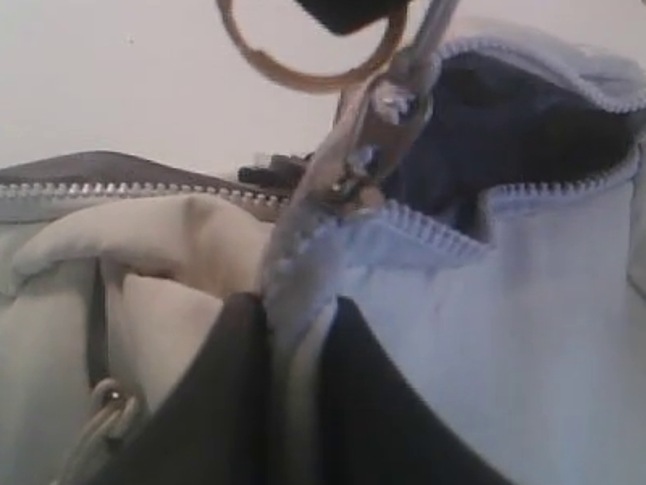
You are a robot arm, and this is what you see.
<question>Please estimate how far the surface at (217,425) lies from the surface at (115,62). Tell me briefly.</question>
<answer>They're about 12.9 in apart.</answer>
<question>Please tell me the depth of the surface at (249,411) as seen from the camera. Tell me briefly.</question>
<answer>Its depth is about 3.5 in.</answer>
<question>what's the real distance the surface at (249,411) to the surface at (201,80)
Tell me briefly.</question>
<answer>It comes to 12.7 in.</answer>
<question>Give me the range from the camera to the surface at (201,80). Tell me briefly.</question>
<answer>15.4 in, roughly.</answer>
